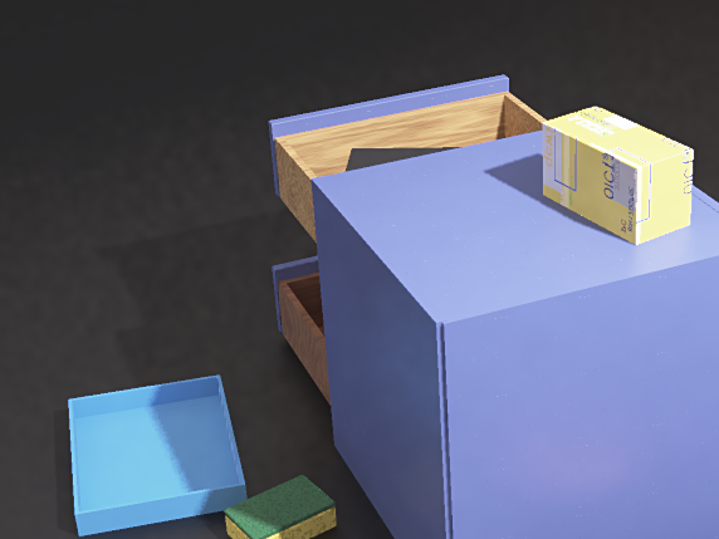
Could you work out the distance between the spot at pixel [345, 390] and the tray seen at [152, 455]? 0.24 metres
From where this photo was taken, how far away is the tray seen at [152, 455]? 1.59 metres
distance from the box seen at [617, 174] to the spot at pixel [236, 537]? 0.52 metres
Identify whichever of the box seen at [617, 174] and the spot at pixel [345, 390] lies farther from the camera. The spot at pixel [345, 390]
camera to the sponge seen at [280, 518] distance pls 1.44 metres
